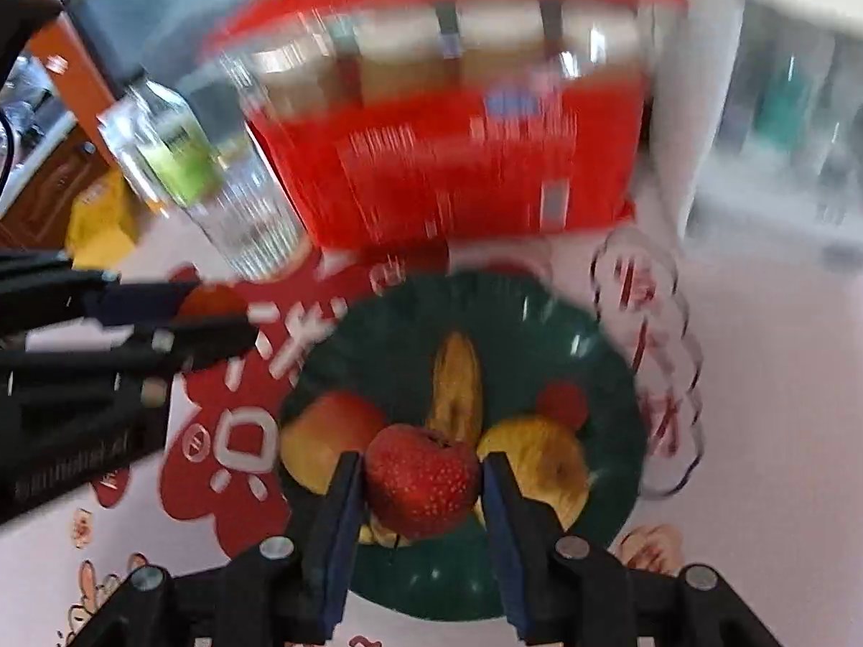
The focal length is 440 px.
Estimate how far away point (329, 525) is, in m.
0.087
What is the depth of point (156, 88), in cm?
34.1
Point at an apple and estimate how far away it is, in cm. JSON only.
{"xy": [339, 421], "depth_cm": 24.1}
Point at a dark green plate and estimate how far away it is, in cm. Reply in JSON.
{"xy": [530, 337], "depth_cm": 30.1}
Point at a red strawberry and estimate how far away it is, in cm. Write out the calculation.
Location: (422, 479)
Edges: (364, 462), (472, 506)
Span in the image = sqrt((472 - 364)^2 + (506 - 462)^2) = 117 px
Real span ≈ 3.1 cm
Depth = focal length * real span / span in the image = 440 * 3.1 / 117 = 11.7 cm
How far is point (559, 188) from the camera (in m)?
0.305
